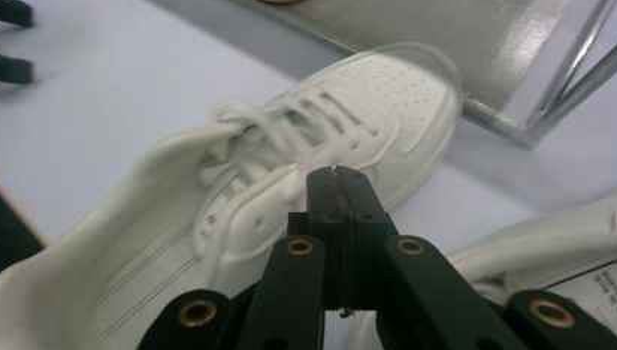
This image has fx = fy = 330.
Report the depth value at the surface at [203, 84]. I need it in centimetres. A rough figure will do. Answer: Around 28 cm.
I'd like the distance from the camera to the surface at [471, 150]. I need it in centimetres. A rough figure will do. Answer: Around 24 cm.
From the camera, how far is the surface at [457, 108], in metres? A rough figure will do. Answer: Around 0.20 m.
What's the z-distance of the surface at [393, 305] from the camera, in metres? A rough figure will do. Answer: Around 0.07 m.
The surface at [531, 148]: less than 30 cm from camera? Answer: Yes.
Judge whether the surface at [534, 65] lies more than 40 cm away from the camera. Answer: No.
